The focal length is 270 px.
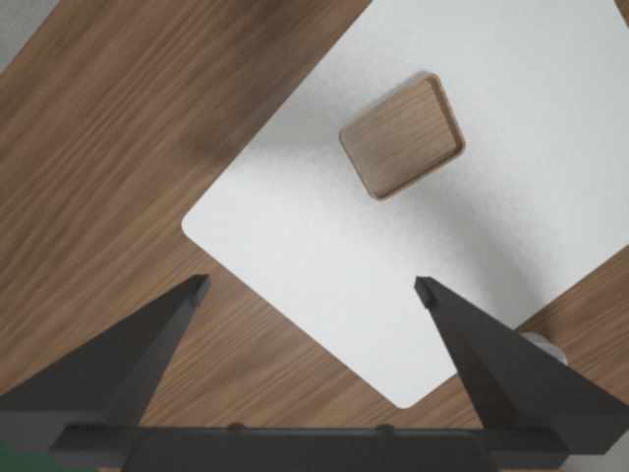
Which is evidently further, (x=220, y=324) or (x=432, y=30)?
(x=220, y=324)

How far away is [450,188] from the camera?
25.9 centimetres

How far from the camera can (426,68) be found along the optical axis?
0.749 feet

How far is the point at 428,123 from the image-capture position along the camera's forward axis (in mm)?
238

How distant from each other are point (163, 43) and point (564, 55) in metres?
0.338

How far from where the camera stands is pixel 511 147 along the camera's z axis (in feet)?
0.821

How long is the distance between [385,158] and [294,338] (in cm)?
21.5

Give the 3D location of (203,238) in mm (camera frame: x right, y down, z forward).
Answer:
(-110, 2, 265)

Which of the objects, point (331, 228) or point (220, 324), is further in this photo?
point (220, 324)

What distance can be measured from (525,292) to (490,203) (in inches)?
4.58

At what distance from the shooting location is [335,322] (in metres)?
0.298

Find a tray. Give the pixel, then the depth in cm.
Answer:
(403, 138), 24.1 cm

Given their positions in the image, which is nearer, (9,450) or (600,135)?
(600,135)

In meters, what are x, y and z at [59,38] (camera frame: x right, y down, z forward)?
(-0.204, -0.157, 0.213)

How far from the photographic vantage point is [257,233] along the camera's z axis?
0.870 feet

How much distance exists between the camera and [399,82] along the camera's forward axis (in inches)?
9.08

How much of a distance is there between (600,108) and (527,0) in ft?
0.390

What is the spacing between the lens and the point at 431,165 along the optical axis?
0.249 meters
